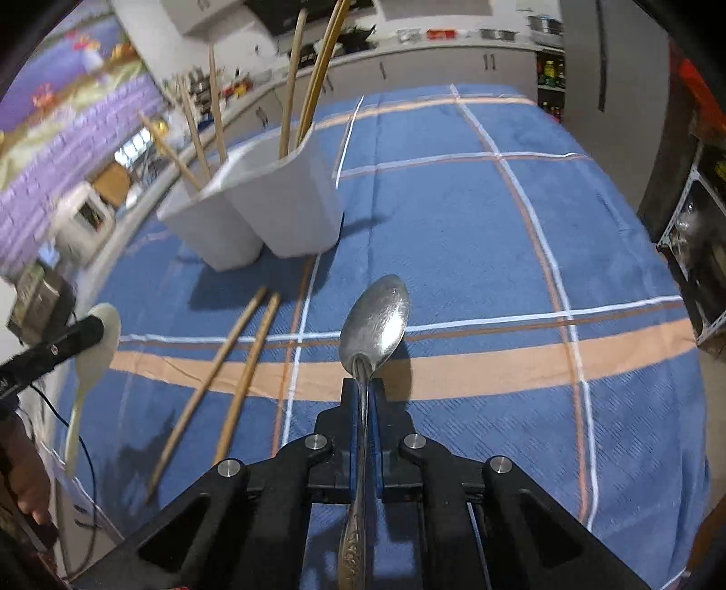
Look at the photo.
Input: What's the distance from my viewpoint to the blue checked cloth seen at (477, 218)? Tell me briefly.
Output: Maybe 0.207 metres.
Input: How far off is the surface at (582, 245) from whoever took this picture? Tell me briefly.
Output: Roughly 0.164 metres from the viewpoint.
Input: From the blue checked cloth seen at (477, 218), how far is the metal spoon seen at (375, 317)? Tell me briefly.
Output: roughly 0.138 metres
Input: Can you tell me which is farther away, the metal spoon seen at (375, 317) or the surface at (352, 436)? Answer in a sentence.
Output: The metal spoon seen at (375, 317) is the farther one.
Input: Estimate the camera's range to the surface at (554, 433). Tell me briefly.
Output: 0.116 metres or so.
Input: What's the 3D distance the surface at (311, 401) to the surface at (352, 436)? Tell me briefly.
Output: ~0.094 metres
